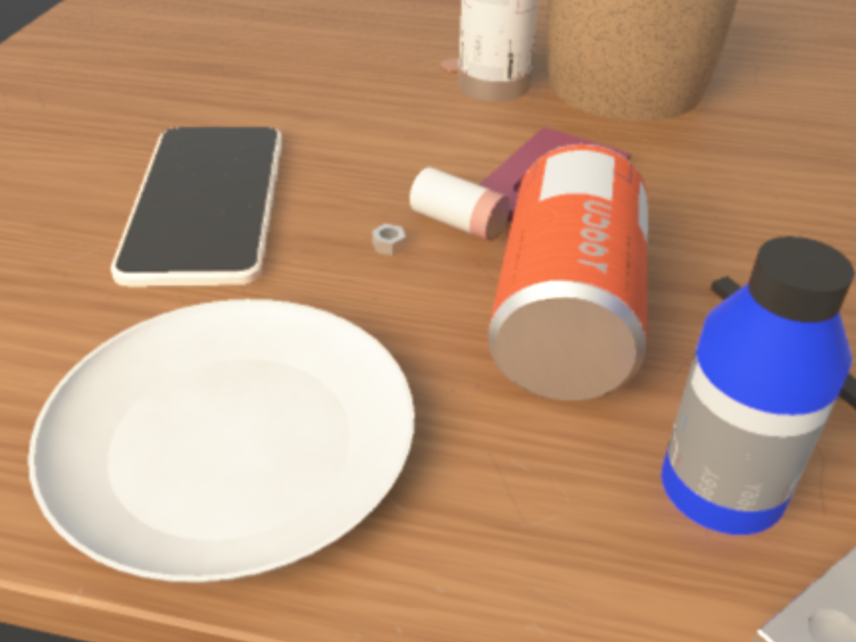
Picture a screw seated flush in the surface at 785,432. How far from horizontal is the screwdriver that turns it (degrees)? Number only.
0
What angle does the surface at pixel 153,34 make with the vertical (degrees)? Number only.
90
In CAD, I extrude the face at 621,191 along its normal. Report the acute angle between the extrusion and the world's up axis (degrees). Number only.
31
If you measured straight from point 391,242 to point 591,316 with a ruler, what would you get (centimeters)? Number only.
14.7
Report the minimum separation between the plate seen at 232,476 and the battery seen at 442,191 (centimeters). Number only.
10.5
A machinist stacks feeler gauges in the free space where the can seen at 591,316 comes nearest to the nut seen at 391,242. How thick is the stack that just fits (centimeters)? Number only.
6.0
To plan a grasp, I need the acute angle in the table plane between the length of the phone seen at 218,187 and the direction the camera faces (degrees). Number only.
4
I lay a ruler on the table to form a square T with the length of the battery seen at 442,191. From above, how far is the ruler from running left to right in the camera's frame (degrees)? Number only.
56
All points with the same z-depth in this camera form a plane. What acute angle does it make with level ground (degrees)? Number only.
50
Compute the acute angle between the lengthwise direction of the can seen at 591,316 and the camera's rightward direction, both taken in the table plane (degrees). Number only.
79
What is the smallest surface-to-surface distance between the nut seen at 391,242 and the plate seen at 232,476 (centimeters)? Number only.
7.2
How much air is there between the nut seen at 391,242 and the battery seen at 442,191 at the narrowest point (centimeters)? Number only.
2.0
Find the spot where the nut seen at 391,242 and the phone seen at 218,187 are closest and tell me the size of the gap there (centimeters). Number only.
5.8
